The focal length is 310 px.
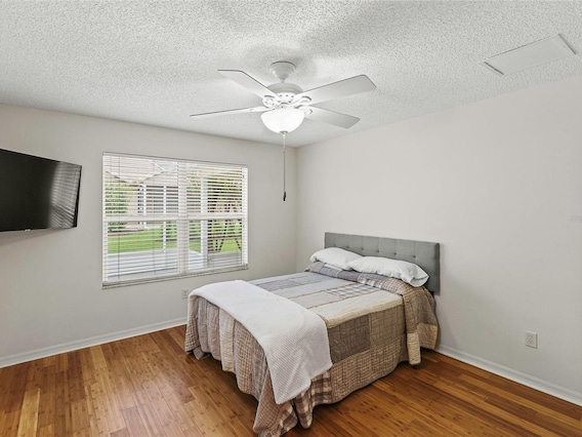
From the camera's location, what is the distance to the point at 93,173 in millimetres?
3202

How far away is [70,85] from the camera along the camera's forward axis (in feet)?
7.86

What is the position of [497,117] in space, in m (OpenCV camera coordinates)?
(1.81, -0.89, 2.77)

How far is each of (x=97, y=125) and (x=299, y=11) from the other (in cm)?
270

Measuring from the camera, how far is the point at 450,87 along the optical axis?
8.43 feet

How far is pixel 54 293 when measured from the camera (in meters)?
2.99

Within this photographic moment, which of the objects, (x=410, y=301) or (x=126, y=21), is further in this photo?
(x=410, y=301)

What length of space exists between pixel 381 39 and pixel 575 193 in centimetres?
191

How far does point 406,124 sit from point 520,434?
282cm

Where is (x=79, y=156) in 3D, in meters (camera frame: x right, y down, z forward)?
(-2.22, -0.65, 3.12)

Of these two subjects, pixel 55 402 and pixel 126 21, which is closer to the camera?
pixel 126 21

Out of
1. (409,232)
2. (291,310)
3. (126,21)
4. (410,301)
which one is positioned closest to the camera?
(126,21)

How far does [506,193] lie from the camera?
2726 millimetres

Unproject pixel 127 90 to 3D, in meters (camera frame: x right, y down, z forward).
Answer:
(-1.37, -1.07, 2.51)

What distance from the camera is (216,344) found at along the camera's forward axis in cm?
270

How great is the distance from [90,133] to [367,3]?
3.01 metres

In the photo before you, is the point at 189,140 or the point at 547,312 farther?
the point at 189,140

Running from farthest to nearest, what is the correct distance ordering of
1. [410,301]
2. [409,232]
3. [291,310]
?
1. [409,232]
2. [410,301]
3. [291,310]

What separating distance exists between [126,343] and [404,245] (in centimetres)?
322

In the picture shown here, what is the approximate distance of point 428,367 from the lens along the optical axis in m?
2.85

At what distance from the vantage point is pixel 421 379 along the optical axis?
2660 mm

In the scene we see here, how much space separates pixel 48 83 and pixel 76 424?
8.26 ft

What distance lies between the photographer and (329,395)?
2.24 meters
